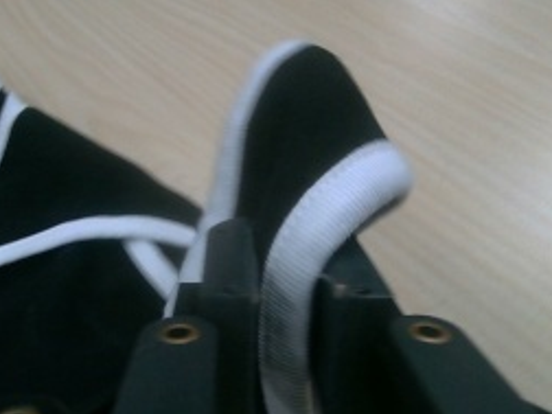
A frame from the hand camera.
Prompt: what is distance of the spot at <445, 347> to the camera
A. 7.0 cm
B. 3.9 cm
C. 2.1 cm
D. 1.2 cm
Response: A.

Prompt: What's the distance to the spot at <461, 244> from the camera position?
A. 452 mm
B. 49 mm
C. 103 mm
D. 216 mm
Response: D.

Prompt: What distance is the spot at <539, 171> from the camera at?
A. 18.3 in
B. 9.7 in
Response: B.

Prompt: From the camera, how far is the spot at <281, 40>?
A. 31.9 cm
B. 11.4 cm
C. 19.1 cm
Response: A.

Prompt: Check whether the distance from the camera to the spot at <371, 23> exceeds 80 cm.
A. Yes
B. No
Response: B.

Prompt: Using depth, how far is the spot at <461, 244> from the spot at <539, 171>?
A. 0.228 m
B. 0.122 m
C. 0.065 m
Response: C.

